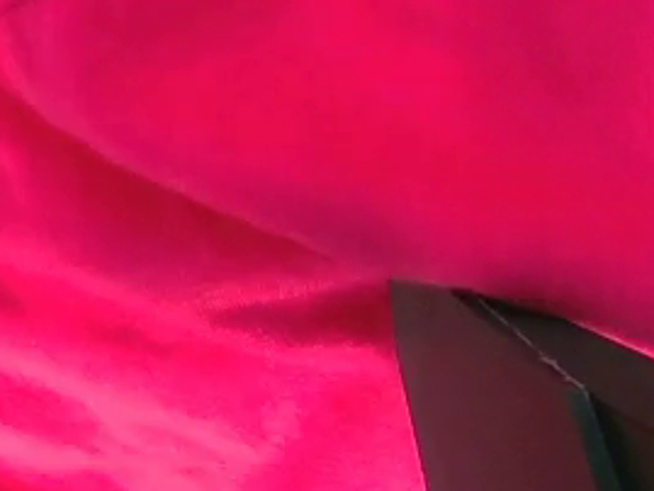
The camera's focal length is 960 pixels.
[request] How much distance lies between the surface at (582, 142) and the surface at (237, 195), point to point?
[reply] 1.8 inches
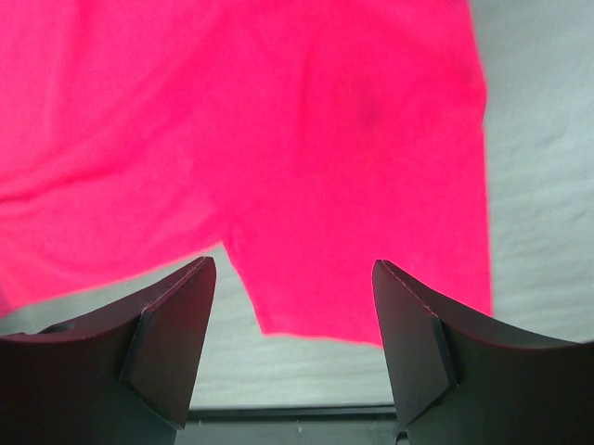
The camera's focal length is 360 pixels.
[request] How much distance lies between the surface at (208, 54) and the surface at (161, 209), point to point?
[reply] 5.4 inches
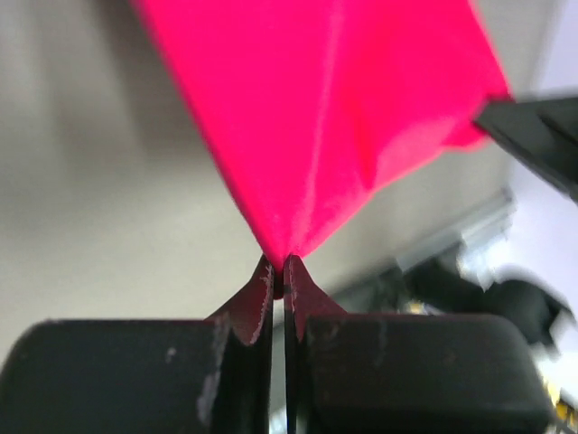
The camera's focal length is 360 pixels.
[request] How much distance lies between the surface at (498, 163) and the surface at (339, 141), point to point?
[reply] 18.2 inches
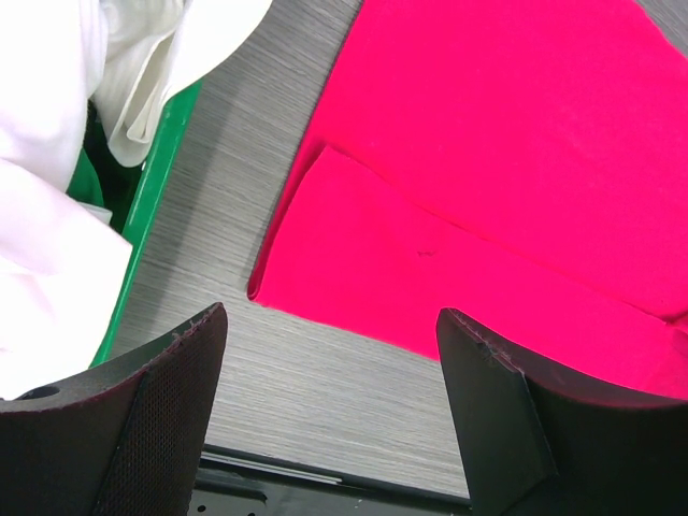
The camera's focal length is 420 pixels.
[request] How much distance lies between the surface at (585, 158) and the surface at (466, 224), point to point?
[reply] 4.8 inches
